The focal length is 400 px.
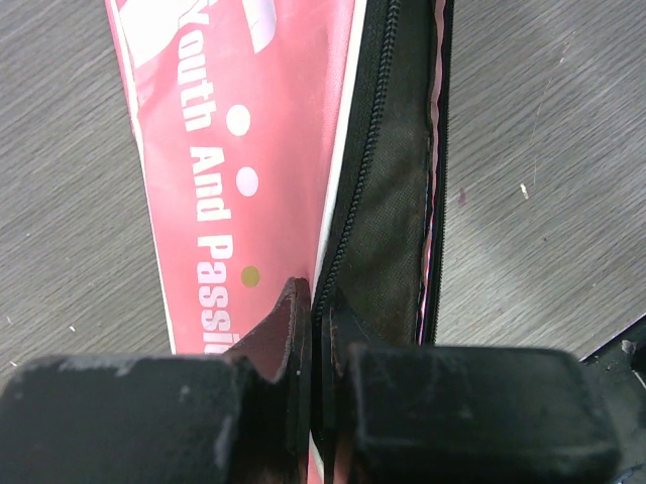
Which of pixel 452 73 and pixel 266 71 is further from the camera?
pixel 452 73

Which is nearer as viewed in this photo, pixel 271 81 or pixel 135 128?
pixel 271 81

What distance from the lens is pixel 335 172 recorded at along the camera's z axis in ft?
0.418

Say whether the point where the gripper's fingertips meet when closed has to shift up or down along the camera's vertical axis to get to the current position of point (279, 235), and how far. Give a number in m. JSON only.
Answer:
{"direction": "up", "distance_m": 0.022}

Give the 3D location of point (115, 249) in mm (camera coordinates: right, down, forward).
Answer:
(-108, 3, 205)

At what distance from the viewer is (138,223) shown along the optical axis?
0.673 feet

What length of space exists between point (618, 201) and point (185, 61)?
0.239 m

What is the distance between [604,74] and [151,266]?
26.7 centimetres

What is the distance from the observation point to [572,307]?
21.6cm

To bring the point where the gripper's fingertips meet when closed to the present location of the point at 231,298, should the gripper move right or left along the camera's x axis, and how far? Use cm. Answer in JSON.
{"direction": "left", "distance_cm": 3.9}

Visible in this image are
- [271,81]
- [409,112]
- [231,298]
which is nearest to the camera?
[271,81]

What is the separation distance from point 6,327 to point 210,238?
0.121 m

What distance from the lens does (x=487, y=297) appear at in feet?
0.700

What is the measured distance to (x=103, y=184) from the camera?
0.670 ft

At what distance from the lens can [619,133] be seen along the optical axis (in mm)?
217

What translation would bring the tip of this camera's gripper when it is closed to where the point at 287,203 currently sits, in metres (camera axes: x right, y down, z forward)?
(-0.011, -0.035, 0.010)

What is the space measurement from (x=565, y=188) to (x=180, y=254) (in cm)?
20.8

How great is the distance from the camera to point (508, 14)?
21.4cm

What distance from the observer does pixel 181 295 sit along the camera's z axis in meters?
0.196

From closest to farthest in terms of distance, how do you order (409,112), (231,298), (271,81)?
(271,81) < (231,298) < (409,112)

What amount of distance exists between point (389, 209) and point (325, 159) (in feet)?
0.237

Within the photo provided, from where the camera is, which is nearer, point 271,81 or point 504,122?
point 271,81

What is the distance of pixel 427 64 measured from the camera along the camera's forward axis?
21.1 cm

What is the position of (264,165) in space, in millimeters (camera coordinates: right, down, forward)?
(-25, -33, 165)

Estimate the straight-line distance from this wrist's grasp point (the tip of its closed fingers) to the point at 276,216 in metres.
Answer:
0.037

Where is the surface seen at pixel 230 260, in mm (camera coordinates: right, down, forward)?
(-42, 7, 180)

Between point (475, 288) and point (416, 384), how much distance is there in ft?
0.641
